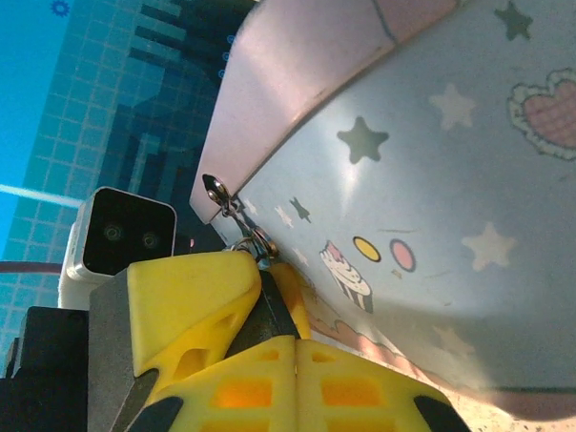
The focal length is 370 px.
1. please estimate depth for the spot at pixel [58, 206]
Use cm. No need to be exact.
~64 centimeters
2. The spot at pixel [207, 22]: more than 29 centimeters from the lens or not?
yes
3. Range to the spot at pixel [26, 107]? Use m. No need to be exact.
~0.63 meters
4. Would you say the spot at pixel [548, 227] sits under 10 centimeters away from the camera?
yes
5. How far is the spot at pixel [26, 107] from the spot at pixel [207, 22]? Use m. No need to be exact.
~0.36 meters
